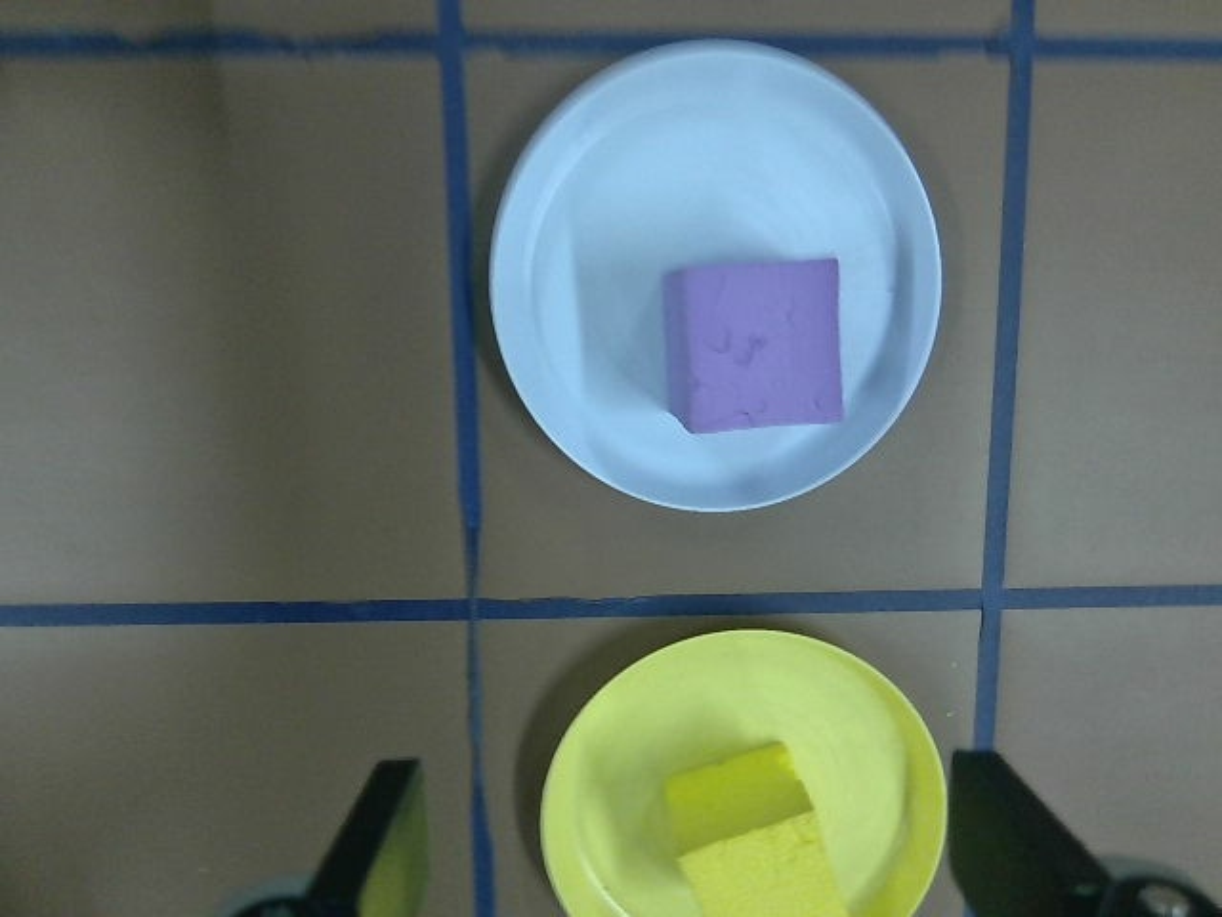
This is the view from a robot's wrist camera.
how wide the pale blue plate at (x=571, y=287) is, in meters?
0.196 meters
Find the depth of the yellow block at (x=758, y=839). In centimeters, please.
36.8 centimeters
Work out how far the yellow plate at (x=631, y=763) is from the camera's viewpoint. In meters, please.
0.423 meters
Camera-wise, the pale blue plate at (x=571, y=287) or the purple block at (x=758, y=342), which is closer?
The purple block
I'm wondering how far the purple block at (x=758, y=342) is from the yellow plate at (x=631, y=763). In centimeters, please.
21.6 centimeters
